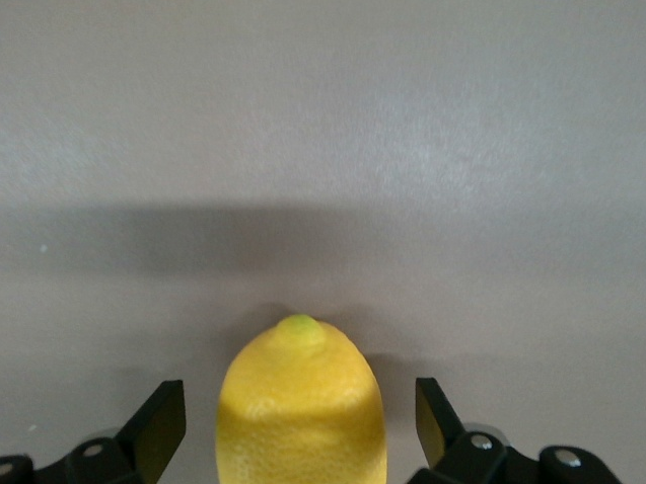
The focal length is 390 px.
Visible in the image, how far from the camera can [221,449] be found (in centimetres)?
13.6

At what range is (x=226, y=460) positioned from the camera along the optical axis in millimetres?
133

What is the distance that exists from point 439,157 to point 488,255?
1.81 inches

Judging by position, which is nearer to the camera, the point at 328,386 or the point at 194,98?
the point at 328,386

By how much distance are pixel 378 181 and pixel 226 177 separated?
6.2 centimetres

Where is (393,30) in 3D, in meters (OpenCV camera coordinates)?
(0.028, -0.083, 0.153)

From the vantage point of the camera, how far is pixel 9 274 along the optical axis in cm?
16.8

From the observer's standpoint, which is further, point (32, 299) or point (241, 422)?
point (32, 299)

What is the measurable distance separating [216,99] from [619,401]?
21.7 cm

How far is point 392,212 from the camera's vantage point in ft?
0.531

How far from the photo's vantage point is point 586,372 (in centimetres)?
17.0

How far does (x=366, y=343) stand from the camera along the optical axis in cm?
16.9

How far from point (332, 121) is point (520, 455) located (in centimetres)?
12.9

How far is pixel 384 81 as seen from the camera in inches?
6.11

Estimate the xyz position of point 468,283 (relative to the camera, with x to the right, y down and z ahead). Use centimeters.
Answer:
(6.1, 1.7, 16.5)

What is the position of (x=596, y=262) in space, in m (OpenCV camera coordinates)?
(0.116, 0.009, 0.164)

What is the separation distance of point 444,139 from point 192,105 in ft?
0.336

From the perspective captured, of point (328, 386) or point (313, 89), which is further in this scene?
point (313, 89)

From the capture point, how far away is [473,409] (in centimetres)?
17.3

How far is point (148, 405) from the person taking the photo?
0.420 feet

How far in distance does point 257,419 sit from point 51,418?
0.370 feet
